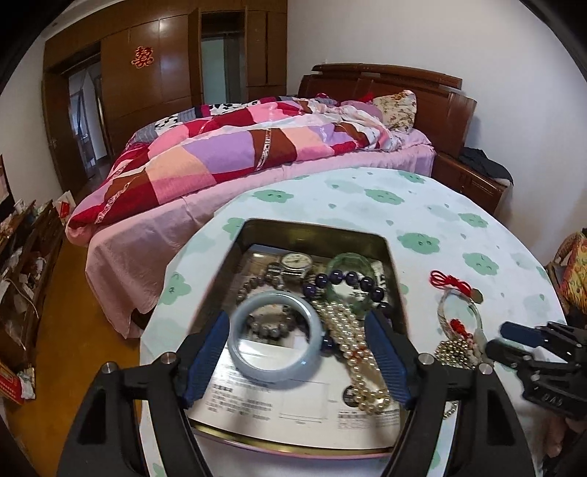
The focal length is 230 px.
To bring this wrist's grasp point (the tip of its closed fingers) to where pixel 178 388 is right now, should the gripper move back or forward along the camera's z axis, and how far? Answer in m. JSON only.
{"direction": "back", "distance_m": 0.071}

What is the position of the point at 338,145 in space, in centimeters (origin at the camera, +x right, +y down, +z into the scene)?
(20.0, -50.6, 96.3)

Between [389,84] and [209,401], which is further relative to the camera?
[389,84]

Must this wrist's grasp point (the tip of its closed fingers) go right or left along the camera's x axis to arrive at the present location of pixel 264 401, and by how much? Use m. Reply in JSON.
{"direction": "left", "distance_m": 0.022}

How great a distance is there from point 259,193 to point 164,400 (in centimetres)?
33.9

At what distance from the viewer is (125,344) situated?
721 mm

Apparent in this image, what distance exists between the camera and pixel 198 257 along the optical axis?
24.4 centimetres

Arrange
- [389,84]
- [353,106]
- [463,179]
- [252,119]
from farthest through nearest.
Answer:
[389,84] > [353,106] > [463,179] > [252,119]

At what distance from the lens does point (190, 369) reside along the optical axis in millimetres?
67

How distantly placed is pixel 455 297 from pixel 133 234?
2.590 ft

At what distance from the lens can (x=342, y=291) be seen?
0.218m

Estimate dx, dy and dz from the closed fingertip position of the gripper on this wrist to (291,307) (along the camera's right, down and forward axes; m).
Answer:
(-0.003, 0.008, 0.044)

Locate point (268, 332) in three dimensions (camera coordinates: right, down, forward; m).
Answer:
(-0.022, 0.065, 0.176)

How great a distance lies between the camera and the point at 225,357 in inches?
6.18

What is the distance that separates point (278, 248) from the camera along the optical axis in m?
0.253

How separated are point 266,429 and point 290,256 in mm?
164

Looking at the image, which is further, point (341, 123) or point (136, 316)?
point (341, 123)

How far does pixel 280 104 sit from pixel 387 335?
1350 millimetres

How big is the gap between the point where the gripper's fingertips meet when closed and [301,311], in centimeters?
4.0

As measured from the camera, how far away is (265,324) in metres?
0.184

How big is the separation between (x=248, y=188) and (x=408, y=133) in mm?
1201

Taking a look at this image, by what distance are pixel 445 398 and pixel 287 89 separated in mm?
3775

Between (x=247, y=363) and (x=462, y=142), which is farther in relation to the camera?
(x=462, y=142)

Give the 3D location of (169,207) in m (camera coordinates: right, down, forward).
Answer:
(-0.398, -0.142, 0.624)

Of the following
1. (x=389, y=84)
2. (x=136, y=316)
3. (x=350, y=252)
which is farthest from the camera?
(x=389, y=84)

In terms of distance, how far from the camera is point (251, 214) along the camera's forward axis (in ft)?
1.011

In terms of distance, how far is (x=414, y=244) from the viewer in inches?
10.85
